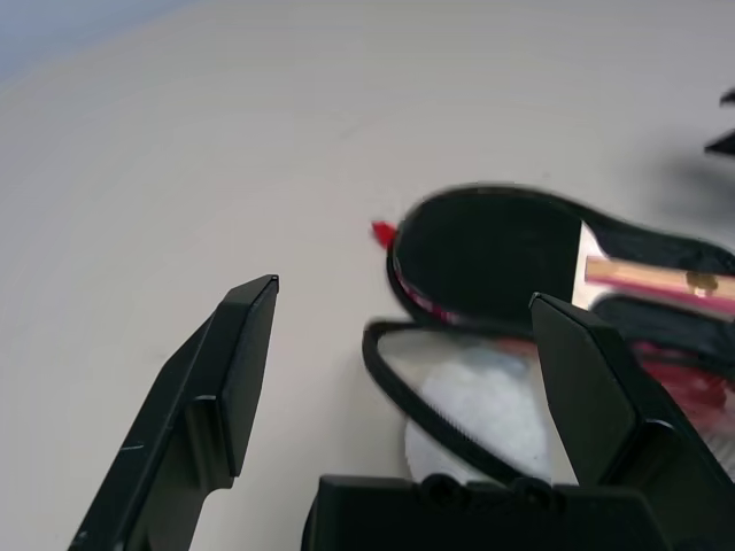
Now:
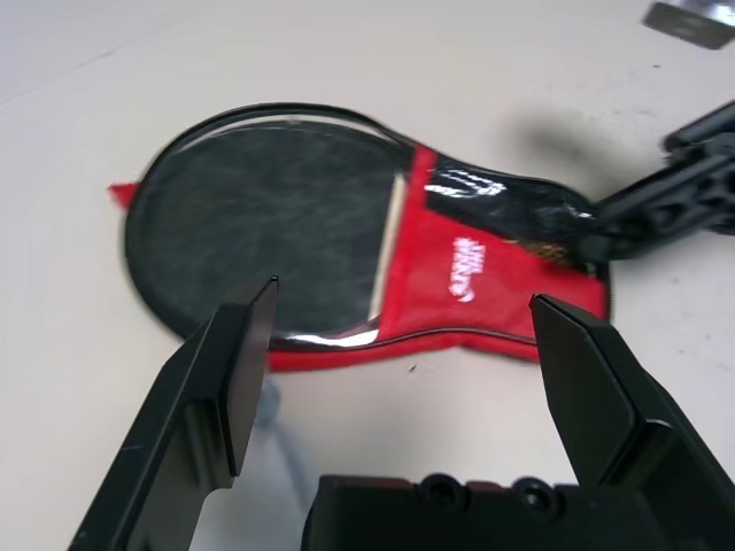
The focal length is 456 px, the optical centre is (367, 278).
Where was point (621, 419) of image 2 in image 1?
on the gripper
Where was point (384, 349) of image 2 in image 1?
hidden
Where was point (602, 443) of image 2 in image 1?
on the gripper
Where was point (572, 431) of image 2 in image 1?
on the gripper
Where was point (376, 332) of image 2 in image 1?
hidden
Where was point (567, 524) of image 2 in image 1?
on the gripper
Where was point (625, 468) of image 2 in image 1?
on the gripper
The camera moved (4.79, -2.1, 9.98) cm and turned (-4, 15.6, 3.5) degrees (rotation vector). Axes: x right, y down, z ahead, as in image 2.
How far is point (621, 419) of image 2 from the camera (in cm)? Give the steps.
Match in image 1: it moves with the camera, so can't triangulate
Depth by eye ~ 8.2 cm
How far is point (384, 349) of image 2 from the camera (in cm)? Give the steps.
Match in image 1: hidden, so can't triangulate
Depth by eye ~ 23.5 cm
